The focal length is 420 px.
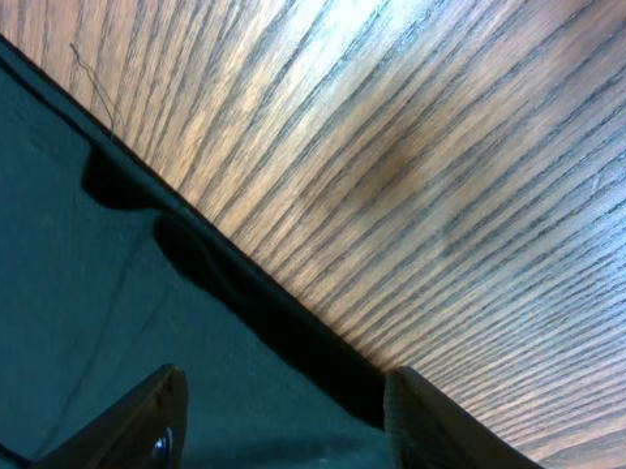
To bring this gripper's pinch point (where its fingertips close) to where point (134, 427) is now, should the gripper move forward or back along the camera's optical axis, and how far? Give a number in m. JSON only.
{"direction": "back", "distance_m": 0.029}

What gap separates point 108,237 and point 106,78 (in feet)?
0.220

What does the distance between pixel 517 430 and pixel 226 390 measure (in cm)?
12.1

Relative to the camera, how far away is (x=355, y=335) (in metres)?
0.157

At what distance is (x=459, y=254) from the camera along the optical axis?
0.126 meters

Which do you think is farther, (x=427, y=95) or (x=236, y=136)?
(x=236, y=136)

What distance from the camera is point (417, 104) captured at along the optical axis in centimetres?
10.8

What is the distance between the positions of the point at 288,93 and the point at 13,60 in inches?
4.15

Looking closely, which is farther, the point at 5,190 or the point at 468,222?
the point at 5,190

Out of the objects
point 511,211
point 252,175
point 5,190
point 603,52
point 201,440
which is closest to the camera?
point 603,52

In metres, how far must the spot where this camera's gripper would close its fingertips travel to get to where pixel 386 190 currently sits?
0.061

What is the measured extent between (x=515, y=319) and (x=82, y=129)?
0.523 ft

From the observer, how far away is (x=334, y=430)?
0.602ft

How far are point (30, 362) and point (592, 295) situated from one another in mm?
304

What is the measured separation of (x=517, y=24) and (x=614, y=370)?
103 mm

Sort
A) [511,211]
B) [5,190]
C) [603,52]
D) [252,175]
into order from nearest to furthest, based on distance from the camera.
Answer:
[603,52]
[511,211]
[252,175]
[5,190]

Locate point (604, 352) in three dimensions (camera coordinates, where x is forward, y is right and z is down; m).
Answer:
(0.127, 0.084, 0.034)

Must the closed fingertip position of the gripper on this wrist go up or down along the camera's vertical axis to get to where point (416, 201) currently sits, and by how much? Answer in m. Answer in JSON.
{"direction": "up", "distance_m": 0.044}

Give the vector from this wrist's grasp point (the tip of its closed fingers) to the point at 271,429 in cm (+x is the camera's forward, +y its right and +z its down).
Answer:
(10.4, -1.3, 5.8)

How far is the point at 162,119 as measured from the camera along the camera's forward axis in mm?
135

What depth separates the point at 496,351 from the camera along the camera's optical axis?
0.140m

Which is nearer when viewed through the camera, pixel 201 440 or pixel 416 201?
pixel 416 201

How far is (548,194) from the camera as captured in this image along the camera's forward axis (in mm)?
109

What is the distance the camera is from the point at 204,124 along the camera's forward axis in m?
0.131

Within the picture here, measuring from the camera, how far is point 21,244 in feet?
0.646

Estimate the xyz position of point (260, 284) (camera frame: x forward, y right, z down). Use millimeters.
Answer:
(159, -20, 19)

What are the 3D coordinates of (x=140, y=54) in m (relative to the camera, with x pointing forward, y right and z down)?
(0.125, -0.053, -0.055)
